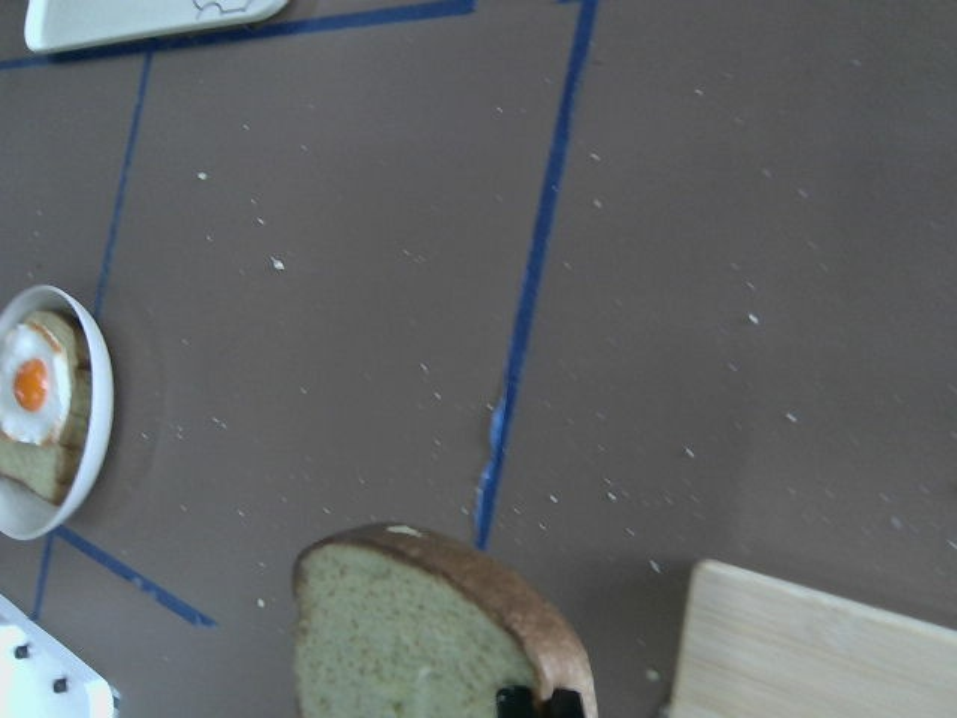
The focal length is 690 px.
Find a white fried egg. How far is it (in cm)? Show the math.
Position in the image: (35, 370)
Endpoints: (35, 323), (35, 443)
Size in pixels = 443 - 323 = 120 px
Physical size ≈ 9.4 cm
Distance = focal length × physical size / size in pixels = 690 × 9.4 / 120 = 54.0 cm
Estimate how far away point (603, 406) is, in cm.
32.5
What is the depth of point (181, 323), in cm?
50.3
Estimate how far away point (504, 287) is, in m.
0.36
